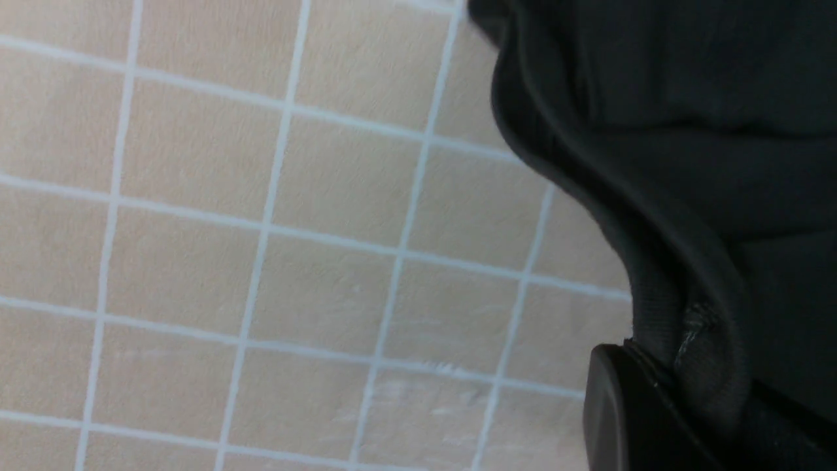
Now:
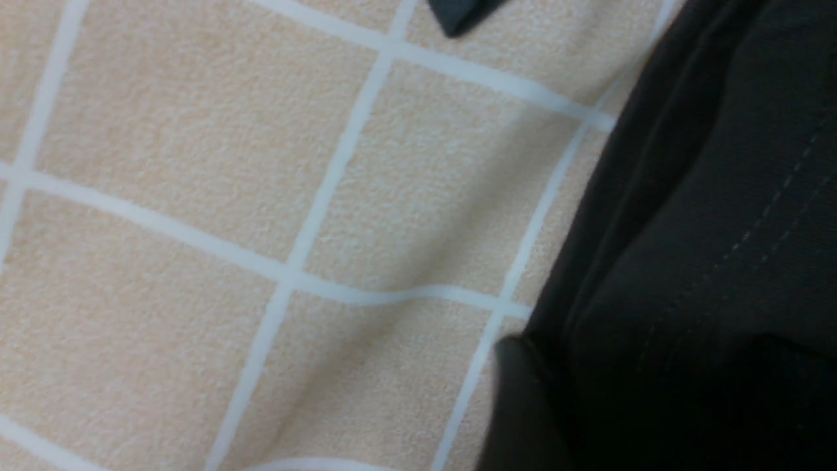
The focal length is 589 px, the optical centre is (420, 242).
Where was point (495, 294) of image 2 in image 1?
out of view
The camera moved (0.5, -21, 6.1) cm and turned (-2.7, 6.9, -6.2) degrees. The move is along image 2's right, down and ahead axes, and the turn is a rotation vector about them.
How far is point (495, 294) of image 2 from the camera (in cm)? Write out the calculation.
Same point in image 1: out of view, so can't triangulate
Depth ≈ 11.6 cm
